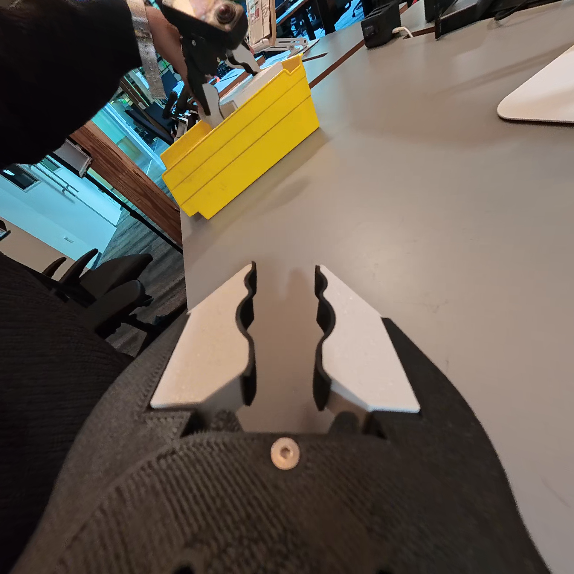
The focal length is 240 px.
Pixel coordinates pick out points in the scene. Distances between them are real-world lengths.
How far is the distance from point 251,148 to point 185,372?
421 mm

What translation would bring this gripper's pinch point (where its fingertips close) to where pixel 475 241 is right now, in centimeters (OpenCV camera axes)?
(13.4, -1.8, 1.8)

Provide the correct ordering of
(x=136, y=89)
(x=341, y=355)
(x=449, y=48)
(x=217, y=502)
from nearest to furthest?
(x=217, y=502), (x=341, y=355), (x=449, y=48), (x=136, y=89)

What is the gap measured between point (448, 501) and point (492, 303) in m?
0.140

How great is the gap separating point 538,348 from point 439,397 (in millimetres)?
104

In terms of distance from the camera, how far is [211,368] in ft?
0.237

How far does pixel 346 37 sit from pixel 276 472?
41.35 inches

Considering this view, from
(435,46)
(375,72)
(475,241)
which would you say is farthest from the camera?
(375,72)

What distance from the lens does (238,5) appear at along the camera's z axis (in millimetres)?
298

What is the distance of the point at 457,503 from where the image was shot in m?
0.043

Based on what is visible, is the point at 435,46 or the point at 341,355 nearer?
the point at 341,355

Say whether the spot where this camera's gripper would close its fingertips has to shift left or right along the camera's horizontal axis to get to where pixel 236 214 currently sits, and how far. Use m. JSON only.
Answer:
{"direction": "left", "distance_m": 0.083}

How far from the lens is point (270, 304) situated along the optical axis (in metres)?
0.239

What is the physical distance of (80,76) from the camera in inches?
12.50

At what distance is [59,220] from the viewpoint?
3.566 m

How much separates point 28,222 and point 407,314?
179.88 inches

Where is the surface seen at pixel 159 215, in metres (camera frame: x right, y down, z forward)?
(-0.924, -0.522, 1.748)

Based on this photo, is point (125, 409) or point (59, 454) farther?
point (59, 454)

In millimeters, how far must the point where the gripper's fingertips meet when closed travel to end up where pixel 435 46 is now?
499

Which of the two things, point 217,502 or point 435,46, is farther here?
point 435,46

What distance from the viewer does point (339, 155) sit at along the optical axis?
0.341 metres

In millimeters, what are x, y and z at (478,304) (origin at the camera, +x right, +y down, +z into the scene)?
(117, 11, 147)

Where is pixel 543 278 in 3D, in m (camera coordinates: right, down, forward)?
(0.147, -0.005, 0.138)

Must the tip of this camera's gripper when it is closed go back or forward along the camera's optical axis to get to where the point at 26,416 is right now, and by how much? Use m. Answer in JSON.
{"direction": "forward", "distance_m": 0.032}

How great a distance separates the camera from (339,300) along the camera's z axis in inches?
3.98

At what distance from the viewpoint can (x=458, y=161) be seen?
0.222 metres

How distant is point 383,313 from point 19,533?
28.0 cm
